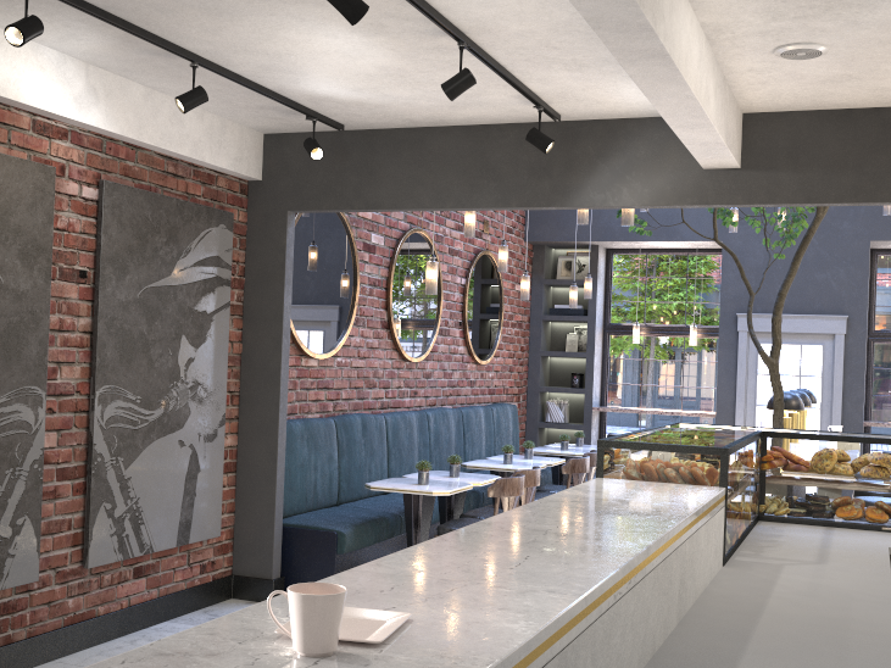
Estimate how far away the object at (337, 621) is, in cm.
171.4
